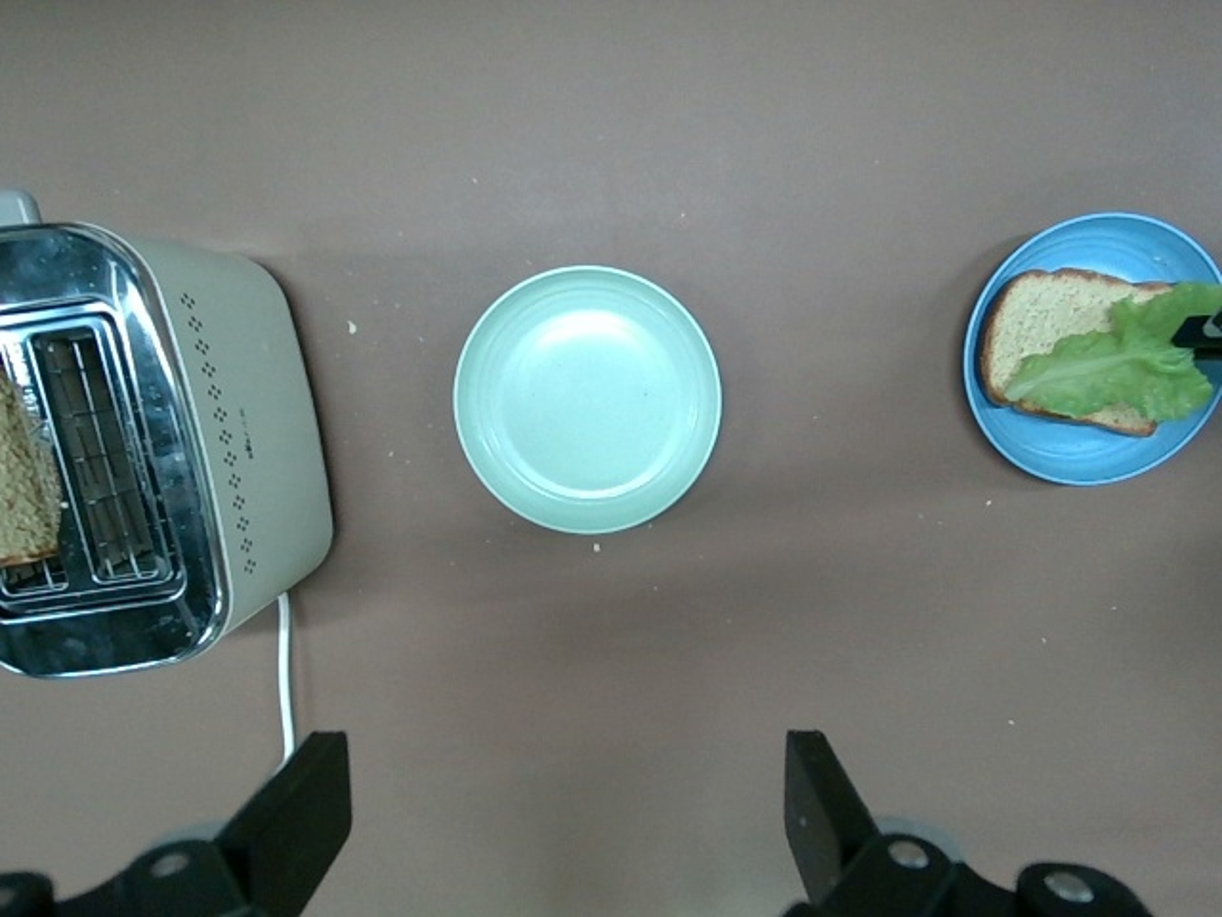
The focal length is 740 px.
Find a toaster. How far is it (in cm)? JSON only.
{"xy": [149, 352], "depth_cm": 38.8}
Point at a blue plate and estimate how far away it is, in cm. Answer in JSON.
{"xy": [587, 386], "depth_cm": 56.1}
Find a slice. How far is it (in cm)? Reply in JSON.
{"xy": [1045, 306], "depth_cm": 53.3}
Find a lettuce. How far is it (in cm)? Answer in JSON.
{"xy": [1131, 363], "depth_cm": 52.4}
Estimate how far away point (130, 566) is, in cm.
41.2
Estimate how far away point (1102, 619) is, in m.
0.597
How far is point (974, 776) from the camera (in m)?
0.622
